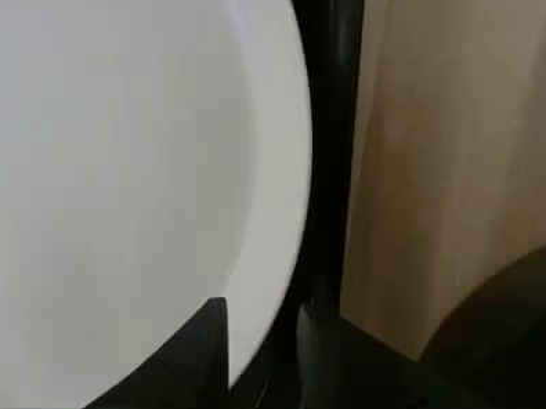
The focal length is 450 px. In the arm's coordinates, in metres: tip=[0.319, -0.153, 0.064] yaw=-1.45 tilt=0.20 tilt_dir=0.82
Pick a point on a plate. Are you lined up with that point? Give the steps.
Plate: pixel (44, 137)
Where the gripper would land: (270, 260)
Error right in the image ≈ -0.098 m
Error up in the image ≈ 0.046 m
Image right, in the arm's axes = (cos(yaw), sin(yaw)) = (cos(-1.45), sin(-1.45)) = (0.121, -0.993)
Image up, in the arm's axes = (-sin(yaw), cos(yaw)) = (0.993, 0.121)
Move = error right * image right + error up * image up = -0.098 * (0.121, -0.993) + 0.046 * (0.993, 0.121) = (0.034, 0.103) m
Goal = tip + move = (0.319, -0.153) + (0.034, 0.103) = (0.353, -0.050) m
Length of the move = sqrt(0.034^2 + 0.103^2) = 0.108 m
Lined up (within 0.02 m)? 0.108 >= 0.02, so no
